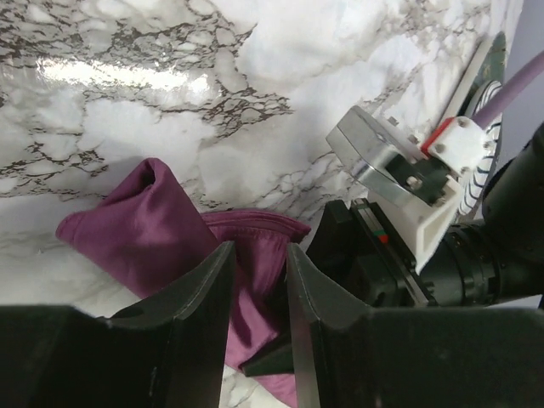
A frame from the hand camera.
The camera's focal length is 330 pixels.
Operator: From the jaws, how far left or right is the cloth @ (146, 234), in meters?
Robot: left: 0.05 meters
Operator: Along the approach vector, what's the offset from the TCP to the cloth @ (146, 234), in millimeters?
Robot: 8 millimeters
